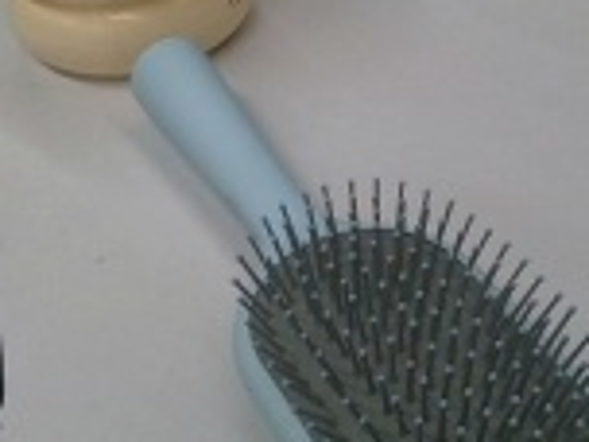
distance camera the spot at pixel (x=168, y=327)
(Unit: metres)
roughly 0.24 meters
Locate a light blue hairbrush with one point.
(x=416, y=401)
